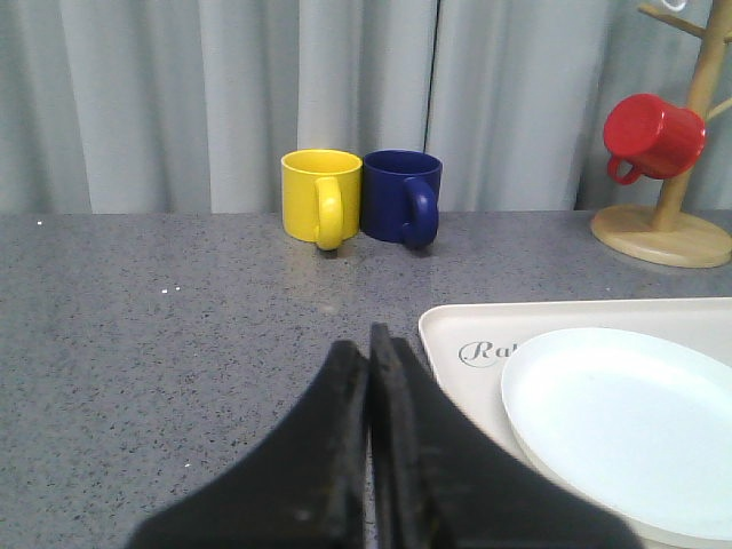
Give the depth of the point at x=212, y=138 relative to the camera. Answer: around 0.642 m
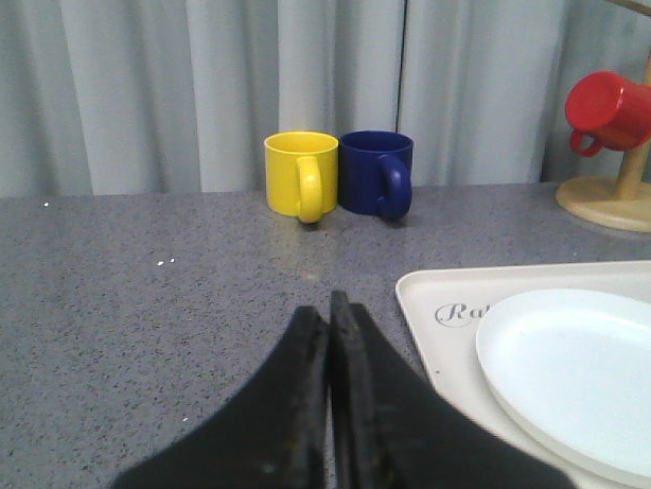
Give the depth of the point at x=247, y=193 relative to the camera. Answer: around 0.678 m
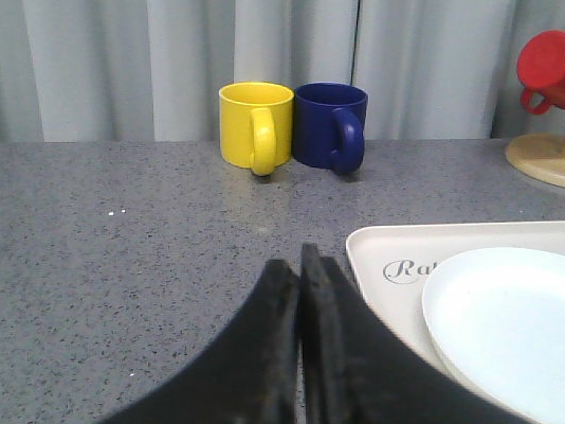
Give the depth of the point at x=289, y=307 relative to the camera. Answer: around 0.099 m
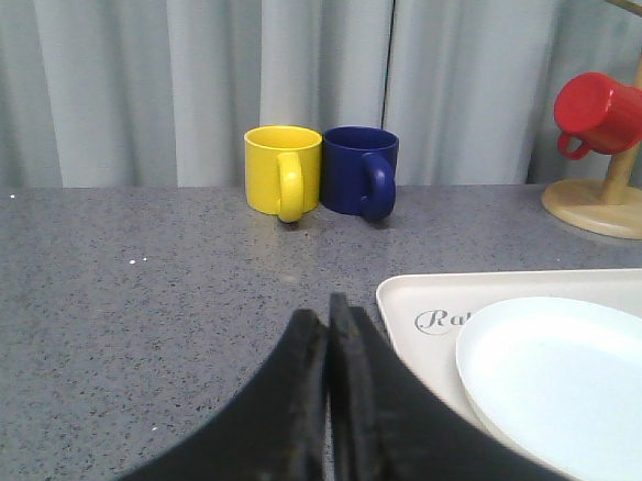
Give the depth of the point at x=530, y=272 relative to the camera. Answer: around 0.494 m
